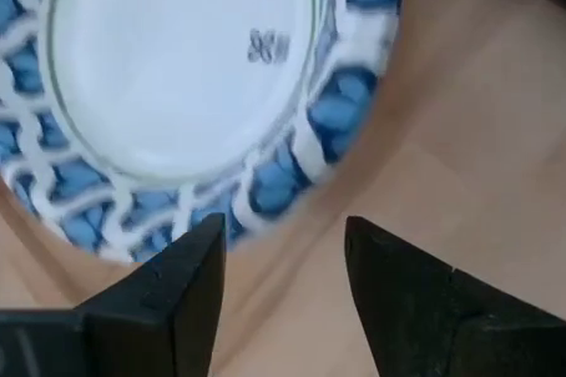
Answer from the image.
The patterned dish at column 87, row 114 lies roughly 128 mm from the fingertips.
